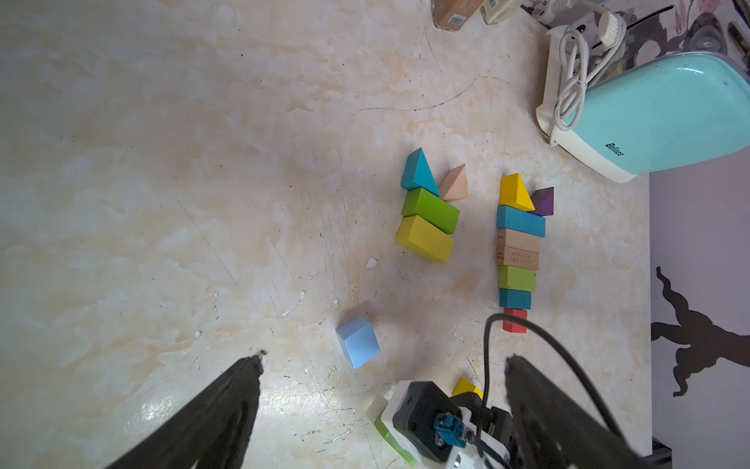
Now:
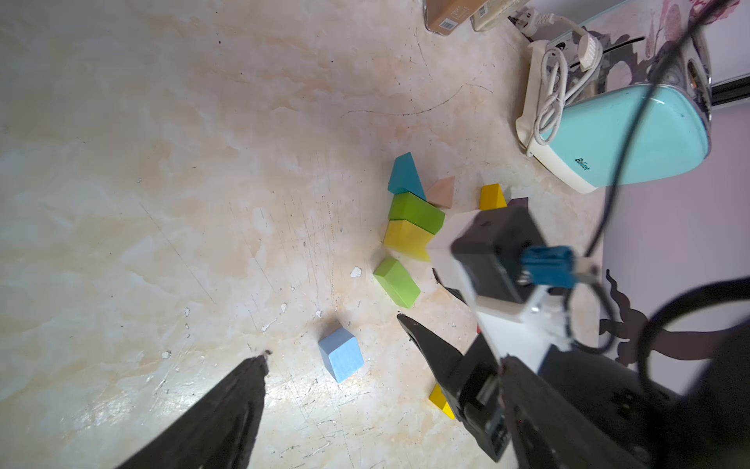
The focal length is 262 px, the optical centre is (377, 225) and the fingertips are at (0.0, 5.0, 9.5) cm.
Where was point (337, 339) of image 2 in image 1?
[354, 328]
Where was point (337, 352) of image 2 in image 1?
[354, 341]
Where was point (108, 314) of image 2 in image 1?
[150, 294]
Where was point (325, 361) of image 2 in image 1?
[343, 349]
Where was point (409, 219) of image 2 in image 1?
[422, 215]
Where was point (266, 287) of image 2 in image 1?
[286, 275]
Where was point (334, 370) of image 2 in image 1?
[352, 359]
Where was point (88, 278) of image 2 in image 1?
[134, 262]
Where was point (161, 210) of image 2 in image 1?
[193, 203]
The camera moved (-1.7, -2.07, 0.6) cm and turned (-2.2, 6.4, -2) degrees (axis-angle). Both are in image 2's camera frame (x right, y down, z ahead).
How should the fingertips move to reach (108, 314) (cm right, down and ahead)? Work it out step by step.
Same point in image 1: (150, 294)
Lens distortion: small
With the camera's turn undone = (150, 294) rotated by (2.2, -6.4, 2) degrees = (93, 281)
Disparity in y = 281 - 314 = -33 px
Pixels from centre = 281 - 225 = 56 px
Depth = (focal length * move down - pixels from centre * move ahead) / disparity = (262 * (-2.07) - 56 * 0.6) / (-33) = (-542.34 - 33.6) / (-33) = -575.94 / (-33) = 17.5 cm
Right of the camera ≈ -18.0 cm
Down from the camera ≈ 5.6 cm
From the fingertips = (right, down, depth) - fingertips = (-18.0, 5.6, 17.5) - (0.0, 5.0, 9.5) = (-18.0, 0.6, 8.0) cm
Would the fingertips close on that exact spot? no
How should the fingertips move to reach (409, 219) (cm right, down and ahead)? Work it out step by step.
Same point in image 1: (422, 215)
Lens distortion: small
With the camera's turn undone = (422, 215) rotated by (2.2, -6.4, 2) degrees = (393, 206)
Disparity in x = 393 - 409 = -16 px
Pixels from centre = 393 - 377 = 16 px
Depth = (focal length * move right - pixels from centre * move ahead) / disparity = (262 * (-1.7) - 16 * 0.6) / (-16) = (-445.4 - 9.6) / (-16) = -455 / (-16) = 28.4 cm
Right of the camera = (x - centre x) * depth / focal length = (409 - 377) * 28.4 / 262 = 3.5 cm
Down from the camera = (y - centre y) * depth / focal length = (219 - 225) * 28.4 / 262 = -0.7 cm
From the fingertips = (right, down, depth) - fingertips = (3.5, -0.7, 28.4) - (0.0, 5.0, 9.5) = (3.5, -5.7, 18.9) cm
Would the fingertips close on that exact spot? no
